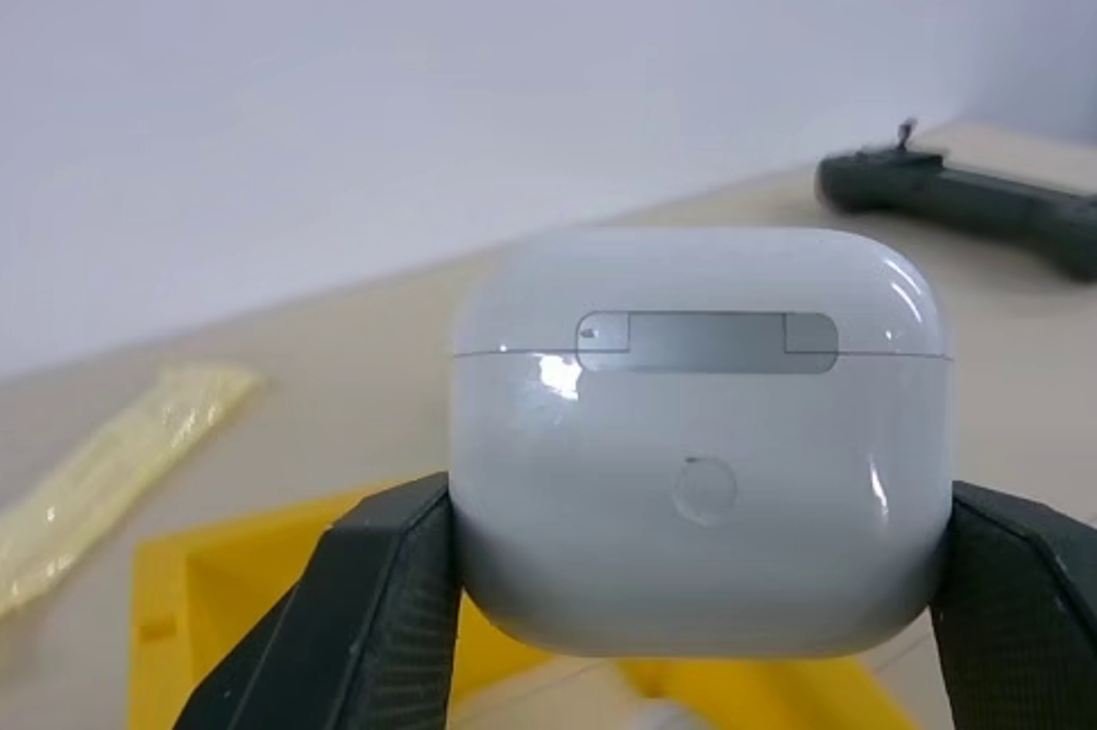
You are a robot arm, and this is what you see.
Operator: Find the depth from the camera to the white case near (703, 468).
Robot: About 8.7 centimeters.
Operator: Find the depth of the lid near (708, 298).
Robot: About 8.9 centimeters.
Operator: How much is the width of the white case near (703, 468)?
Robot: About 5.0 centimeters.
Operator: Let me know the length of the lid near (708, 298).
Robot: About 4.8 centimeters.
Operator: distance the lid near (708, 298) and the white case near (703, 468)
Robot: About 1.7 centimeters.
